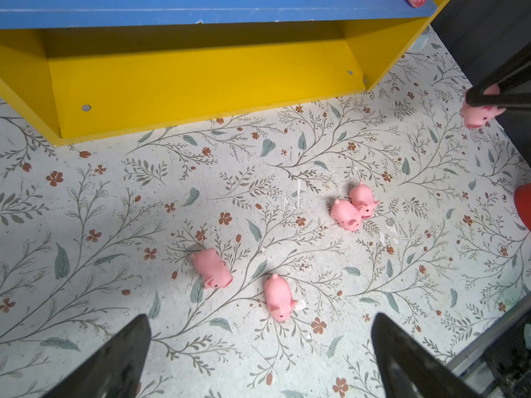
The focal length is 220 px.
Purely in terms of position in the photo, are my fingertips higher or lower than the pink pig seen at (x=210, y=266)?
In the photo, the fingertips appear lower than the pink pig seen at (x=210, y=266).

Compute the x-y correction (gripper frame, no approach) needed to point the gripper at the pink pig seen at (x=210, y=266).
To center the pink pig seen at (x=210, y=266) on the tool axis, the gripper moves 5.1 cm left and 7.8 cm down.

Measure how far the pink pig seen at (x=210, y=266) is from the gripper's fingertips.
The distance from the fingertips to the pink pig seen at (x=210, y=266) is 15.4 cm.

